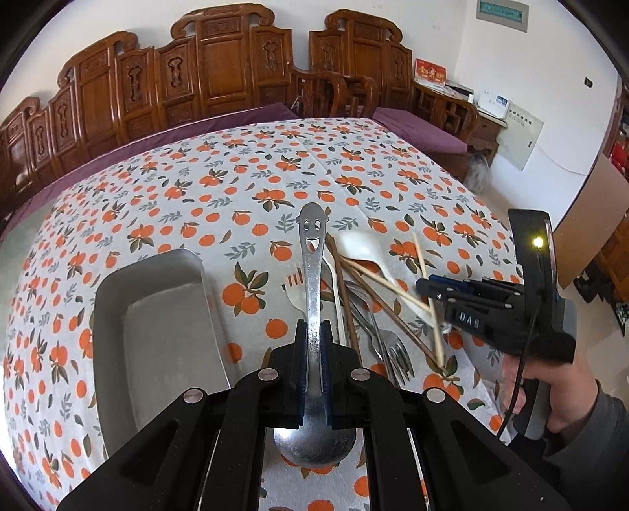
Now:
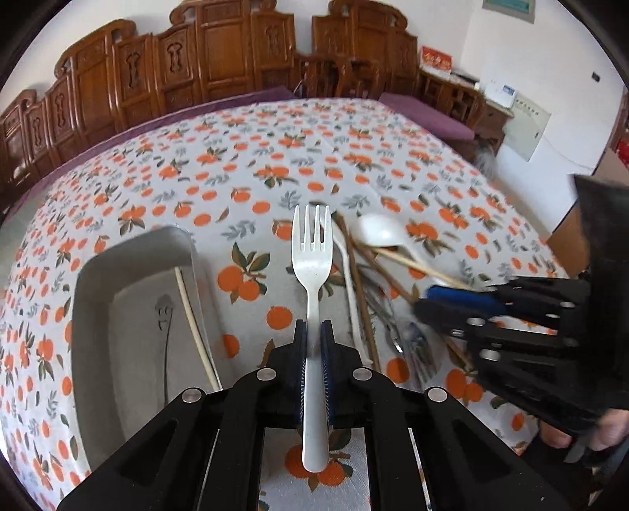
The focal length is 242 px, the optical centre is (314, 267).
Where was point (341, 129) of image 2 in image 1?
[335, 150]
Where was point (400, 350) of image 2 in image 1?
[380, 357]
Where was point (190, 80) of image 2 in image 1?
[191, 95]
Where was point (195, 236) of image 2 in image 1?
[201, 256]
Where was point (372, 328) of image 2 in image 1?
[357, 337]
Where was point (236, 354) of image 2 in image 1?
[239, 360]
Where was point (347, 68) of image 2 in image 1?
[342, 86]
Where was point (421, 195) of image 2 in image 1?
[406, 215]
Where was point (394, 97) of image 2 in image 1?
[389, 112]
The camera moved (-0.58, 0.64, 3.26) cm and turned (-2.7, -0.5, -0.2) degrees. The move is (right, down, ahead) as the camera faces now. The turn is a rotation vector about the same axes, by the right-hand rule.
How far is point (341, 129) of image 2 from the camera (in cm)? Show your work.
In image 1: (335, 150)
Lens distortion: too large to triangulate
Depth by eye: about 42.4 cm
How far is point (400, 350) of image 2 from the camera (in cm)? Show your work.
In image 1: (380, 357)
Lens distortion: too large to triangulate
Depth by eye: about 18.2 cm
